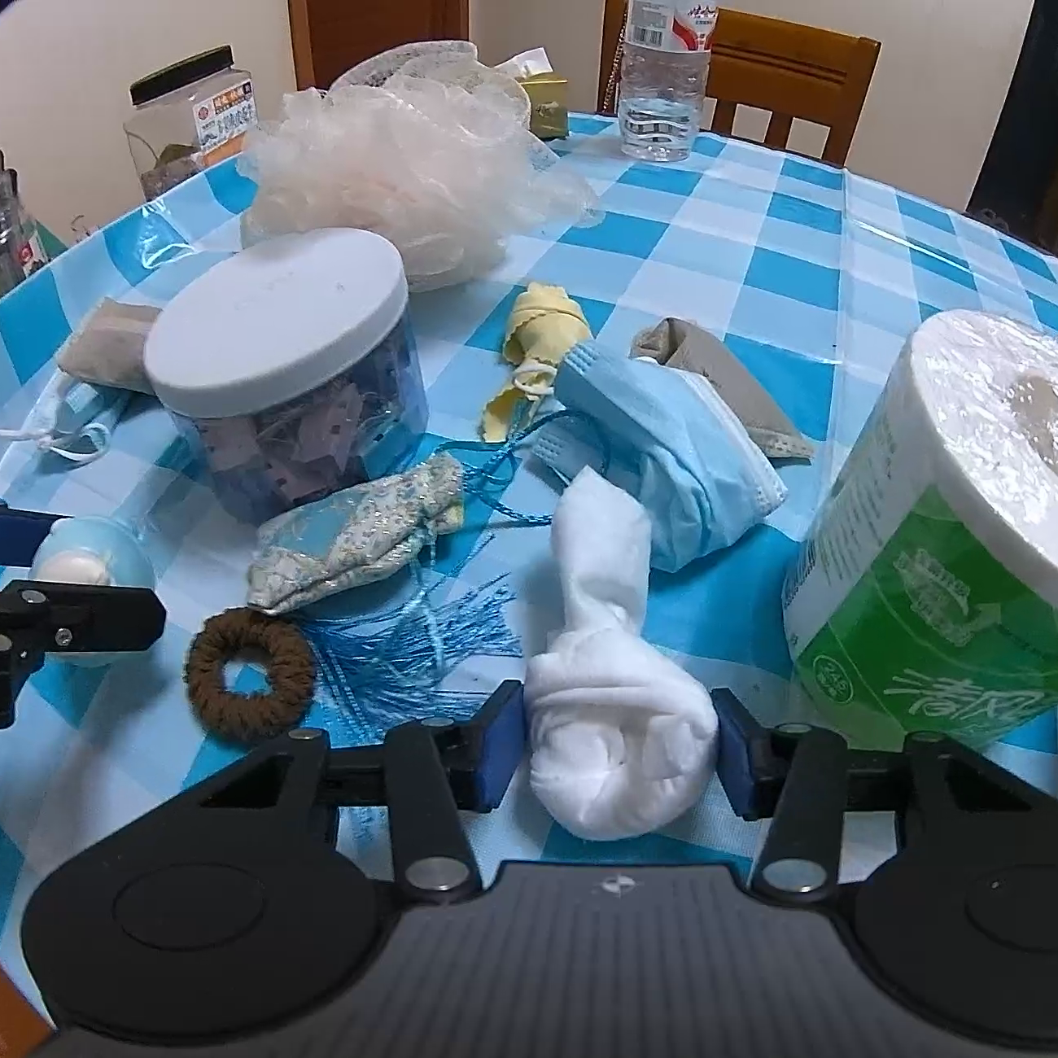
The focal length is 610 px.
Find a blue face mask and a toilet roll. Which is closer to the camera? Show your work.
Blue face mask: at (681, 453), depth ≈ 17.9 cm
Toilet roll: at (1003, 534), depth ≈ 9.6 cm
Depths: 9.6 < 17.9
Closer to the camera: toilet roll
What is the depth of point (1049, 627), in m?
0.10
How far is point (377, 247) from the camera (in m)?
0.18
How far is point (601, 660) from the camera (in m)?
0.14
